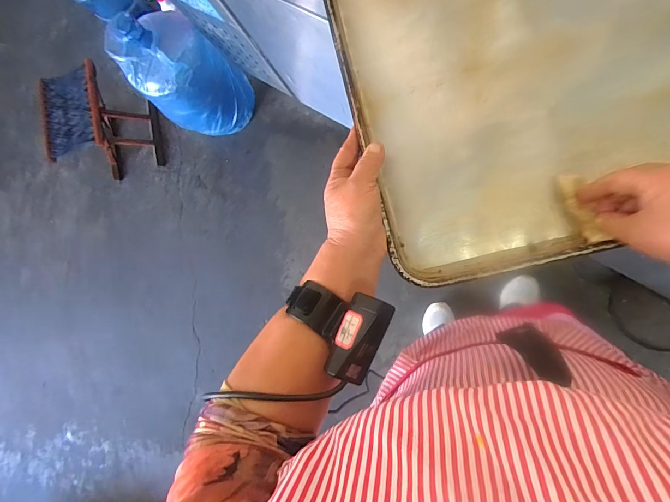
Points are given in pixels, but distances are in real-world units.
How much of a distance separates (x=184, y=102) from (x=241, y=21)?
0.458 metres

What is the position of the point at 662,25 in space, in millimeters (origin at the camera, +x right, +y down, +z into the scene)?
(321, -221, 349)

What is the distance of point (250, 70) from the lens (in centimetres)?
115.2

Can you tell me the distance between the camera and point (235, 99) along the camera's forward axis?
131.1cm

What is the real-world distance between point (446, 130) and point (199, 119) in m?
1.154

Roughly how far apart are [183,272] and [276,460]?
4.431 ft

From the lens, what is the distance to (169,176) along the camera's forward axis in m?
1.506

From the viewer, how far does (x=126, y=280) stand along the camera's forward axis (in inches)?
63.36

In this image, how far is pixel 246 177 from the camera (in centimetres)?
143.1

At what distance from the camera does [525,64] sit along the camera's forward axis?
365 mm

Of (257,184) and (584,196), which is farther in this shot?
(257,184)

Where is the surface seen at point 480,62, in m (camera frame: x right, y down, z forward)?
(0.151, -0.196, 0.369)

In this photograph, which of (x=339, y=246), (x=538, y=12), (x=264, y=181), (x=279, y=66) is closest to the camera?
(x=339, y=246)

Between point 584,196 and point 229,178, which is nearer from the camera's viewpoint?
point 584,196

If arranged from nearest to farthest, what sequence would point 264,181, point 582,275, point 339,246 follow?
point 339,246 < point 582,275 < point 264,181

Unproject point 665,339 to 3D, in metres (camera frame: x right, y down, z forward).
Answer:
(0.946, 0.252, 1.019)

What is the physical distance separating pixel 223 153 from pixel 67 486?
1.618 metres

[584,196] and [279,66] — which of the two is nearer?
[584,196]

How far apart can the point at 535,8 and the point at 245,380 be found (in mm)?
461

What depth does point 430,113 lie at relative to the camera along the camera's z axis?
0.367 meters

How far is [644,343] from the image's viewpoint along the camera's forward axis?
41.54 inches

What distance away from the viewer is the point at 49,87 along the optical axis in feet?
4.267

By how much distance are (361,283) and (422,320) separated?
958mm
